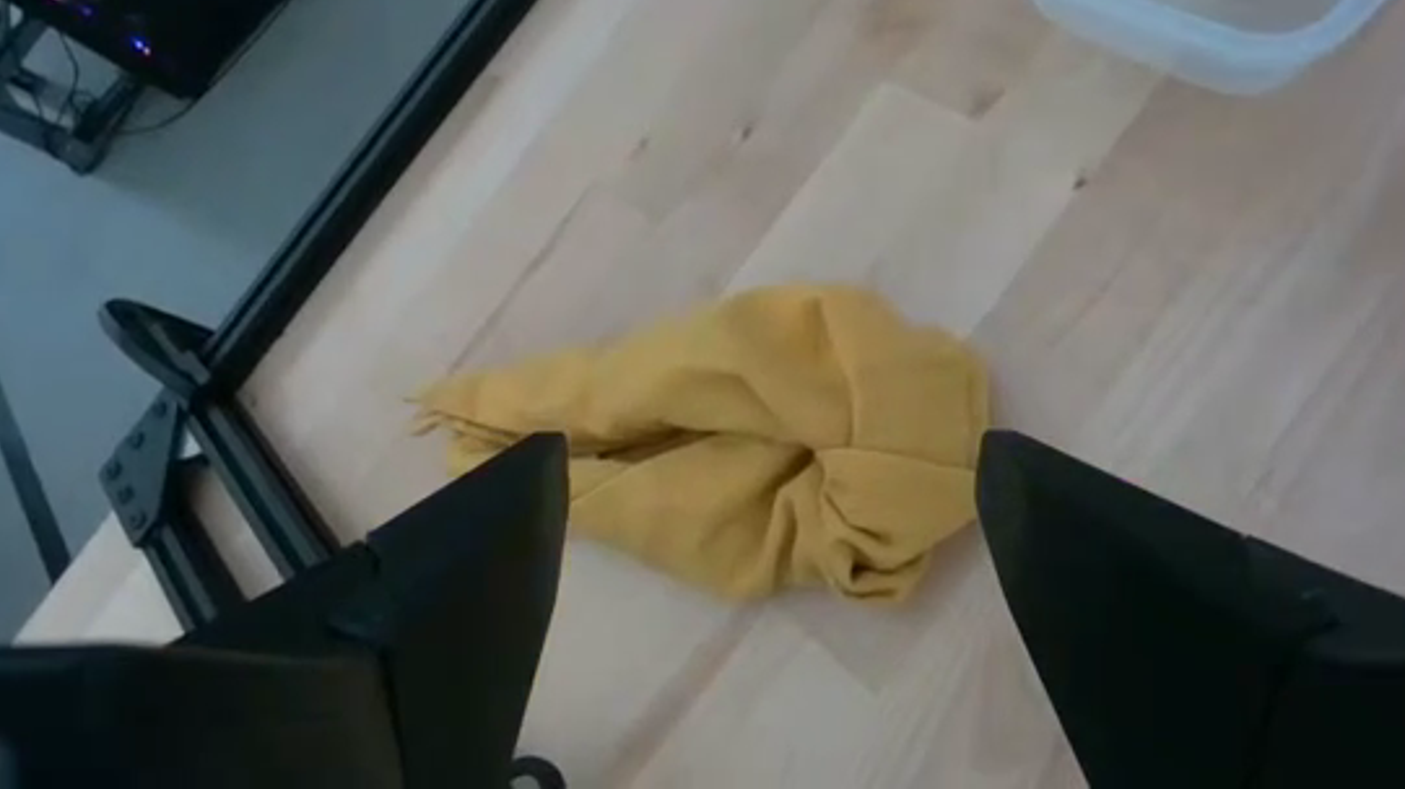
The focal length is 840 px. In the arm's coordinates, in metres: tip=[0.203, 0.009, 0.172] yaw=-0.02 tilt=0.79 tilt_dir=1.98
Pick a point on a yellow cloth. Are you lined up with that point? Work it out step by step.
Yellow cloth: at (775, 421)
Where the gripper would land if it went straight down: (962, 572)
Gap right in the picture ≈ -0.045 m
Gap up in the picture ≈ 0.043 m
Picture right, in the arm's axes = (cos(yaw), sin(yaw)) = (cos(-0.02), sin(-0.02)) = (1.000, -0.020)
Picture up, in the arm's axes = (-sin(yaw), cos(yaw)) = (0.020, 1.000)
Move = gap right × picture right + gap up × picture up = -0.045 × (1.000, -0.020) + 0.043 × (0.020, 1.000) = (-0.044, 0.044) m
Target = tip + move = (0.203, 0.009) + (-0.044, 0.044) = (0.159, 0.053) m
Distance to move = √((-0.044)² + 0.044²) = 0.062 m
Lined up (within 0.02 m)? 0.062 ≥ 0.02, so no
